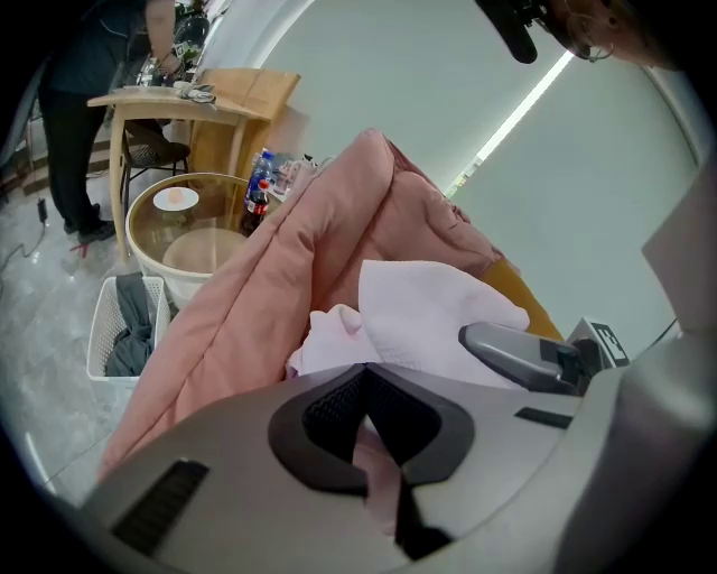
please estimate depth for the spot at (390, 246)
Answer:
40.6cm
Of the spot at (278, 323) and the spot at (468, 191), which is a longer way from the camera?
Answer:
the spot at (468, 191)
Guess how far the spot at (480, 348) is from the lens.
Answer:
11.1cm
What's the distance to the spot at (452, 195) from the camera position?
Answer:
61.4cm
